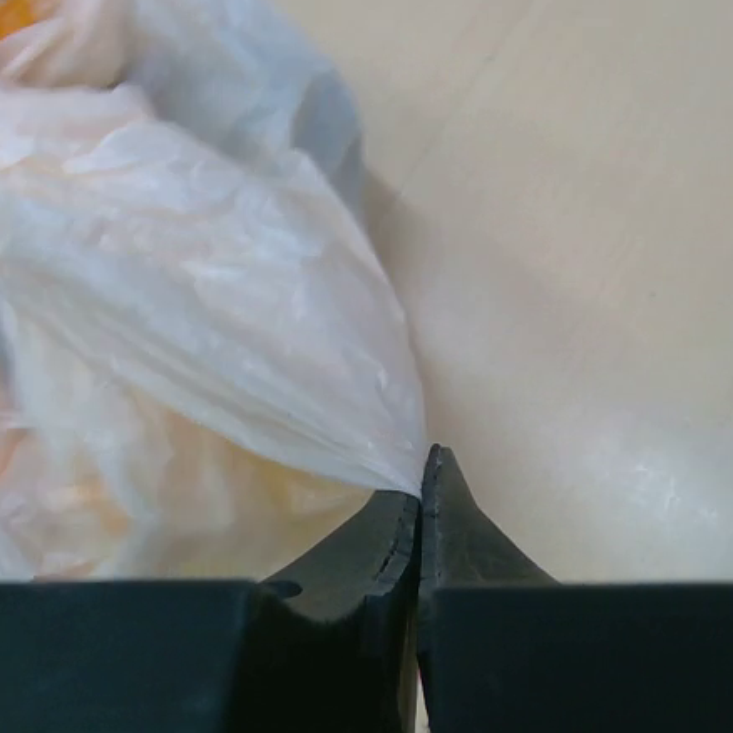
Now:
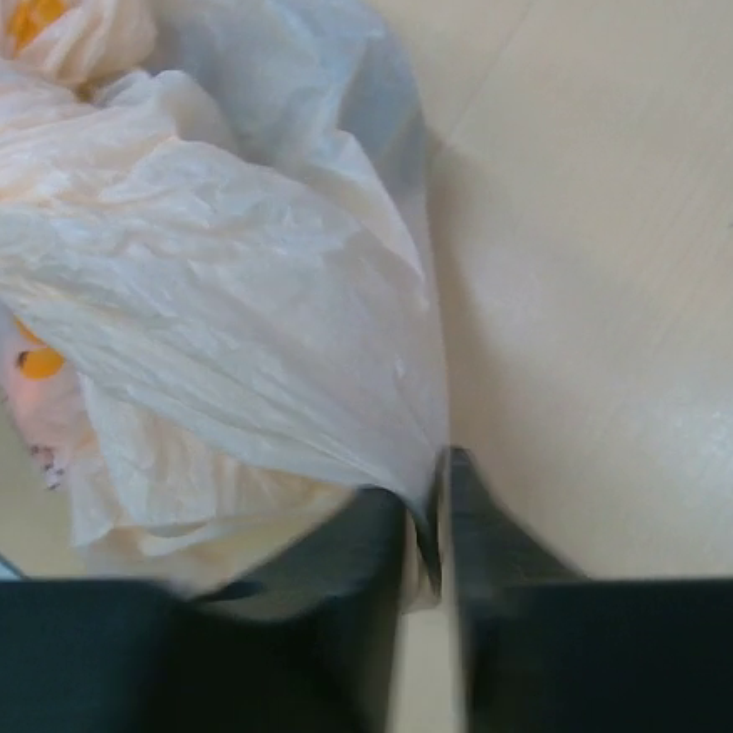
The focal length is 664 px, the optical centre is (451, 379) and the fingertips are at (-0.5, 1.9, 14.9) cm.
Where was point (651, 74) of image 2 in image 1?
[593, 135]
